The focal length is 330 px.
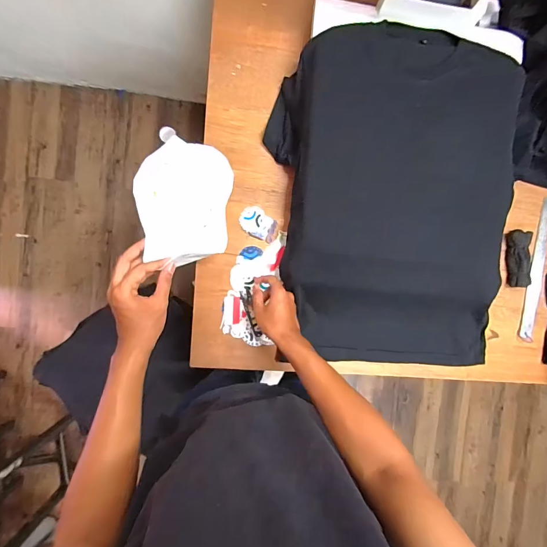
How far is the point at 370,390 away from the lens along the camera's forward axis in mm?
1483

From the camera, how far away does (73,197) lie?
4.735 feet

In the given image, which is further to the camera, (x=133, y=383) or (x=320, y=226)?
(x=320, y=226)

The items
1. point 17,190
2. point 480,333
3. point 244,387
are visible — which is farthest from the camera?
point 17,190

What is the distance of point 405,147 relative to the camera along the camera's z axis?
23.65 inches

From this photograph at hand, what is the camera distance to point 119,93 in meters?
1.454

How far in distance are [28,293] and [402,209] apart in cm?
152.2

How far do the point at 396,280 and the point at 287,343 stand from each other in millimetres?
293

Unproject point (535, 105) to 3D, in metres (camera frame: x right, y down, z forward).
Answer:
(0.539, -0.343, 0.683)

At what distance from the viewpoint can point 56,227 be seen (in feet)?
4.696

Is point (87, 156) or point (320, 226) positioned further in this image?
point (87, 156)

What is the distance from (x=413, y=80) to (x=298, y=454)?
0.632 metres

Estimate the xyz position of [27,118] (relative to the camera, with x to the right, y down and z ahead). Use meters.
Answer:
(-1.035, -0.643, 1.474)

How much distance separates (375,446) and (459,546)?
124 millimetres

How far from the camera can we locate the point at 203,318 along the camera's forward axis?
689 millimetres

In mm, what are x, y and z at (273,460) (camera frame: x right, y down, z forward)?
(1, 216, 359)

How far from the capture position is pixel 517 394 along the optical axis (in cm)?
153.1

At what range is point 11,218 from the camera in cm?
139.6

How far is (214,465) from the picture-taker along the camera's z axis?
1.145 feet

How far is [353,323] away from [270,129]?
17.30 inches

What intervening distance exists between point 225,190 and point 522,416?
187.1 centimetres

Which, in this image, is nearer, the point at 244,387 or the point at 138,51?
the point at 244,387

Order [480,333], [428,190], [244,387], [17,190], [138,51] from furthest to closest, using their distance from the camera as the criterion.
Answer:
1. [138,51]
2. [17,190]
3. [480,333]
4. [428,190]
5. [244,387]
